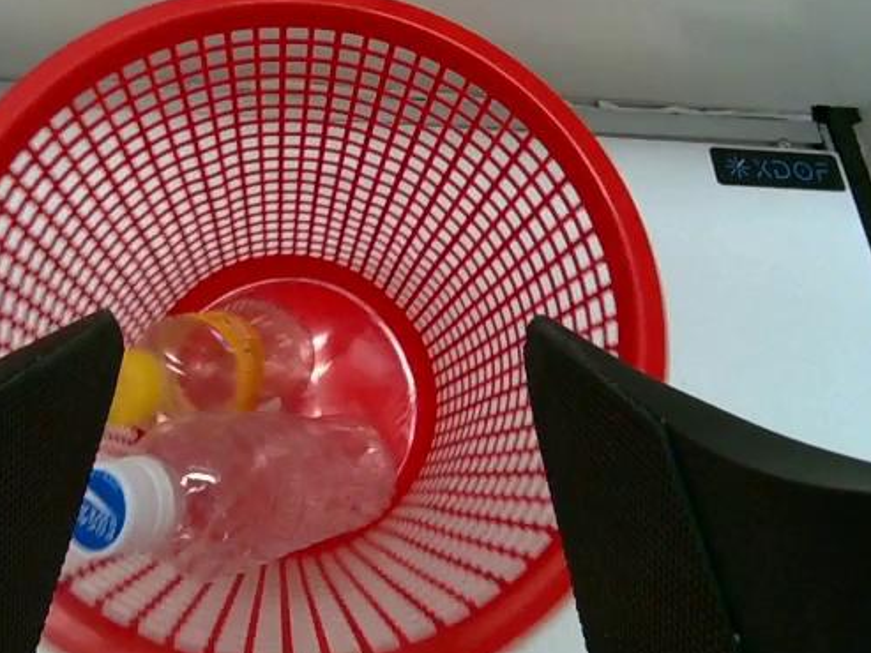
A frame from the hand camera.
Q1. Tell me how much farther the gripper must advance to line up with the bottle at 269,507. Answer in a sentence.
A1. The approach-axis offset between the TCP and the bottle at 269,507 is 1.4cm.

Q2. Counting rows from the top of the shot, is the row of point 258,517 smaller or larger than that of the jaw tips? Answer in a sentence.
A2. The row number is larger for point 258,517.

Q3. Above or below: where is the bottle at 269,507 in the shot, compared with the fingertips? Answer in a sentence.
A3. In the shot, the bottle at 269,507 is below the fingertips.

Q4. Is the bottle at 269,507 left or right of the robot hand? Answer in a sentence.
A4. With the gripper as reference, the bottle at 269,507 sits to the left.

